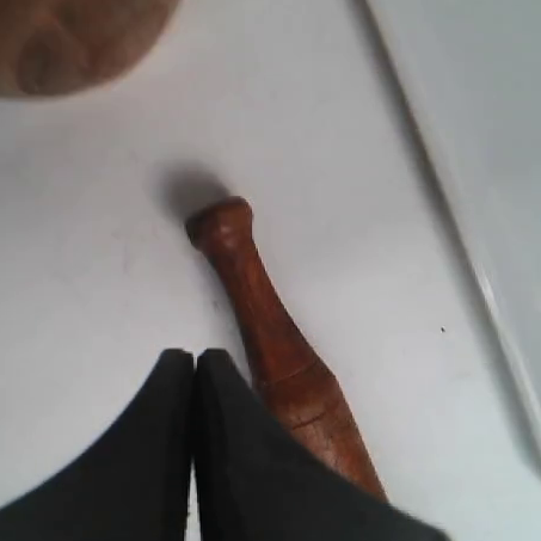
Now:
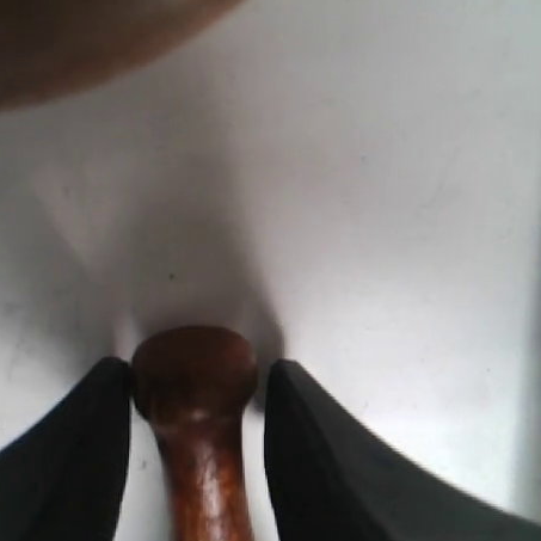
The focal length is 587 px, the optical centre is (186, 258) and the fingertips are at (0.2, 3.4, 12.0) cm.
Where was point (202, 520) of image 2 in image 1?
[246, 288]
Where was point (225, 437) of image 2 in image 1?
[244, 237]
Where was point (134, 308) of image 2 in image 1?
[178, 212]
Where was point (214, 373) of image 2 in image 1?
[226, 213]
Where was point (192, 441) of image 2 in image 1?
[225, 243]
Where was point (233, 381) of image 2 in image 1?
[239, 215]
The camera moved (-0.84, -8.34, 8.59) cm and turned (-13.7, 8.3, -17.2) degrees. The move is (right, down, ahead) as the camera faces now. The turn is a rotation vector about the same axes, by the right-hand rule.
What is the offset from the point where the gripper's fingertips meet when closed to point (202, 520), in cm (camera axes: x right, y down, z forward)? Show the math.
In image 1: (246, 288)
Lens distortion: small
With the camera's turn undone = (246, 288) rotated by (13.7, -8.3, 17.2) degrees = (171, 152)
Parallax in y = 152 - 520 = -368 px
Pixels from centre = 152 - 258 = -106 px
Depth = (focal length * move down - pixels from centre * move ahead) / parallax = (587 * (-8.34) - (-106) * 8.59) / (-368) = (-4895.58 - (-910.54)) / (-368) = -3985.04 / (-368) = 10.8 cm
Right of the camera = (x - centre x) * depth / focal length = (202 - 186) * 10.8 / 587 = 0.3 cm
Down from the camera = (y - centre y) * depth / focal length = (520 - 258) * 10.8 / 587 = 4.8 cm
Offset = (right, down, depth) - fingertips = (0.3, 4.8, 10.8) - (0.2, 3.4, 12.0) = (0.1, 1.4, -1.2) cm
Between the fingers? yes
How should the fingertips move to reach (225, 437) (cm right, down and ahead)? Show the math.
In image 1: (244, 237)
Lens distortion: small
With the camera's turn undone = (244, 237) rotated by (13.7, -8.3, 17.2) degrees = (185, 101)
Parallax in y = 101 - 437 = -336 px
Pixels from centre = 101 - 258 = -157 px
Depth = (focal length * move down - pixels from centre * move ahead) / parallax = (587 * (-8.34) - (-157) * 8.59) / (-336) = (-4895.58 - (-1348.63)) / (-336) = -3546.95 / (-336) = 10.6 cm
Right of the camera = (x - centre x) * depth / focal length = (225 - 186) * 10.6 / 587 = 0.7 cm
Down from the camera = (y - centre y) * depth / focal length = (437 - 258) * 10.6 / 587 = 3.2 cm
Offset = (right, down, depth) - fingertips = (0.7, 3.2, 10.6) - (0.2, 3.4, 12.0) = (0.5, -0.2, -1.4) cm
Between the fingers? yes
